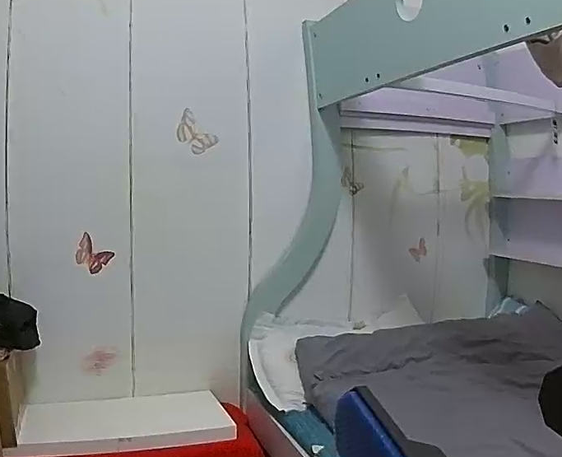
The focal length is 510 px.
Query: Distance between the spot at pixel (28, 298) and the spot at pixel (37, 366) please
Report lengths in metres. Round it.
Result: 0.23 m
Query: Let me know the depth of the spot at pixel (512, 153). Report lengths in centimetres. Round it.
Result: 205 cm
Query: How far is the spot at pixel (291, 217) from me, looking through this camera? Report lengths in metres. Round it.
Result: 1.76 m
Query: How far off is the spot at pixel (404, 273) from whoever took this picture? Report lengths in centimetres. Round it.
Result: 195 cm
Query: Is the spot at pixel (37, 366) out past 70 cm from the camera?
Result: yep
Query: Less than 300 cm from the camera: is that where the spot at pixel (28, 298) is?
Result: yep
